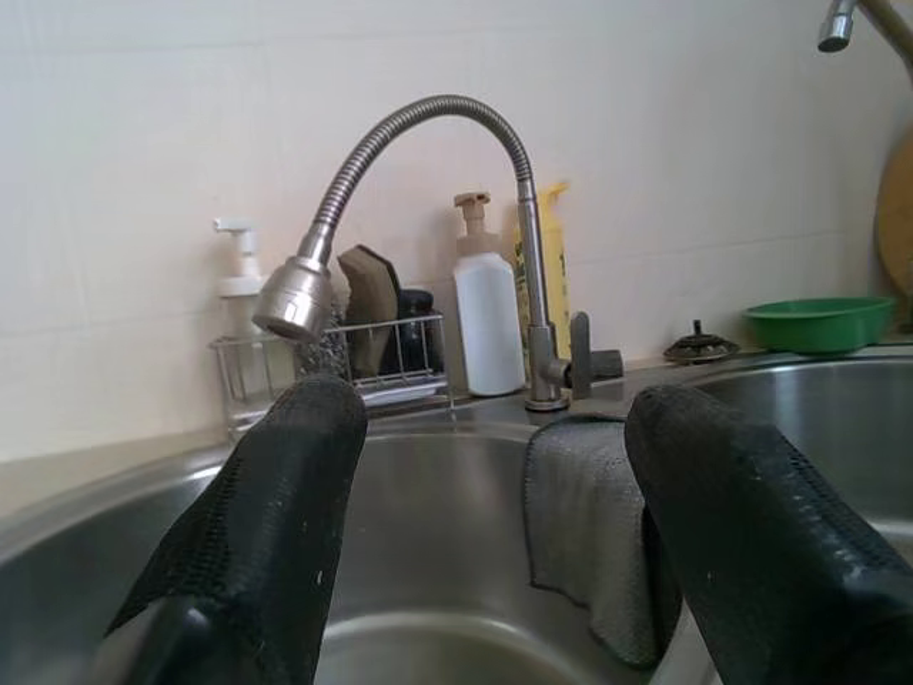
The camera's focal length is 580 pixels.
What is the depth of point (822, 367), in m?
0.51
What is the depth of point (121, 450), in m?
0.49
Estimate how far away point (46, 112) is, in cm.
48.6
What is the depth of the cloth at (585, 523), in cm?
39.9
